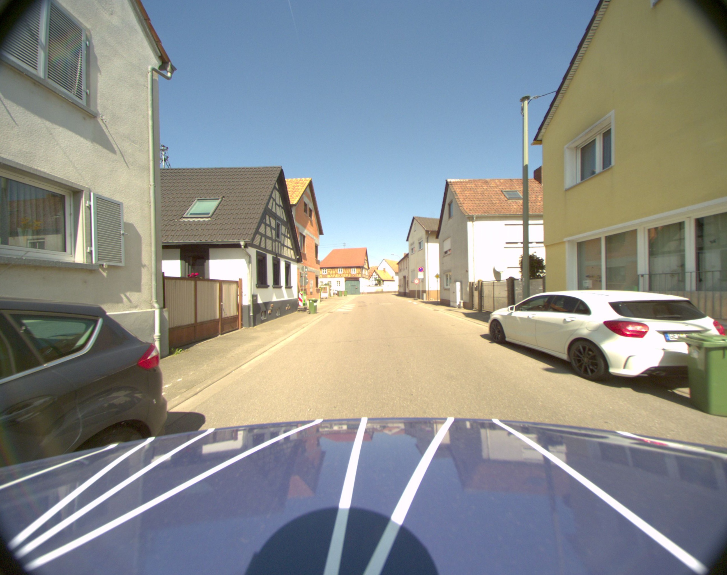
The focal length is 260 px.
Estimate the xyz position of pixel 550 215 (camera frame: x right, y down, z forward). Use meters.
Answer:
(6.12, -2.47, 8.44)

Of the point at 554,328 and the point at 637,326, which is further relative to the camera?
the point at 554,328

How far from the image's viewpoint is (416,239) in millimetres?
31978

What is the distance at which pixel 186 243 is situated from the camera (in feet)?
31.1

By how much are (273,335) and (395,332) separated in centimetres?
451

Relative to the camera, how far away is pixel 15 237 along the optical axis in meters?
3.69

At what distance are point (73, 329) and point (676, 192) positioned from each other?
9033 mm

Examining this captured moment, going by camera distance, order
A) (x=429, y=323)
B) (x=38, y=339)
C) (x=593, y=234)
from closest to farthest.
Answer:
(x=38, y=339)
(x=593, y=234)
(x=429, y=323)

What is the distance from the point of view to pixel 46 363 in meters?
1.61

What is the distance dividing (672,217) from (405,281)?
124 feet

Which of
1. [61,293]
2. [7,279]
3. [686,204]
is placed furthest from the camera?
[686,204]

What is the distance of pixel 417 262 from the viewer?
105 feet

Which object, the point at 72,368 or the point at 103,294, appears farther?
the point at 103,294

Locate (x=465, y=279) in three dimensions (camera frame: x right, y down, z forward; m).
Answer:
(6.53, -0.68, 16.62)

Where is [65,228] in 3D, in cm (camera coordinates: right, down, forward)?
(-480, -98, 409)

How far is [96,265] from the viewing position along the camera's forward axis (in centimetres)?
435

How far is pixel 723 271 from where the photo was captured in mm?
4632

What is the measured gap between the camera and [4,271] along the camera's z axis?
3.27 metres

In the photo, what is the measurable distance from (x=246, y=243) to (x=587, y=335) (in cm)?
974

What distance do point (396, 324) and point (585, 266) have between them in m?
6.50

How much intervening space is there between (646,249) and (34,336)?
31.2 feet

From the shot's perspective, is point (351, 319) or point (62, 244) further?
point (351, 319)

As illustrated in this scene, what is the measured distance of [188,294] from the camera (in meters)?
6.99
